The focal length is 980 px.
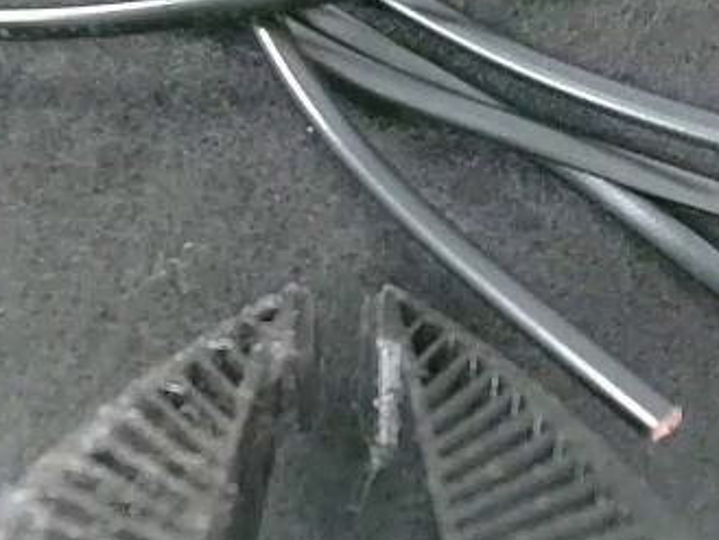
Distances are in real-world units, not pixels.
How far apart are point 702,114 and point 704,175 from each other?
0.034 ft

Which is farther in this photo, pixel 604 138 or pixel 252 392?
pixel 604 138

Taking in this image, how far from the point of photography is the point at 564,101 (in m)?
0.14

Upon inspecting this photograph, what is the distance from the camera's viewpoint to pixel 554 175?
13.5 centimetres

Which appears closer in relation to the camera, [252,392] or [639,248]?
[252,392]

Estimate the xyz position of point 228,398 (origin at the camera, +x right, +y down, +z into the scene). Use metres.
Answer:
(-0.014, 0.014, 0.108)

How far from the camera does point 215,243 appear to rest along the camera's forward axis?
0.436ft

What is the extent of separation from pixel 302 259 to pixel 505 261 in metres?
0.03

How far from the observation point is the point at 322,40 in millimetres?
132

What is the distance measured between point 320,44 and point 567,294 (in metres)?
0.05

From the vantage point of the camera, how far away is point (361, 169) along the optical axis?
0.13 m

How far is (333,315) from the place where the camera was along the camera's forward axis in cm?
13.3

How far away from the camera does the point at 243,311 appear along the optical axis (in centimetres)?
13.3

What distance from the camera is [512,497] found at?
0.306 ft

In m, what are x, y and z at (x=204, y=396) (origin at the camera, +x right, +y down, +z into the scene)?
(-0.017, 0.013, 0.108)

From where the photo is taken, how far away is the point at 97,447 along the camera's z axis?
0.326 feet

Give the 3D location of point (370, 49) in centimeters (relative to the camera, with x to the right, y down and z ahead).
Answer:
(0.1, -3.0, 13.2)

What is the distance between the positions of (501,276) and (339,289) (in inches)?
0.89

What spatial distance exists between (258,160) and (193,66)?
15 millimetres

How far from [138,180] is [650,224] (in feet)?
0.23
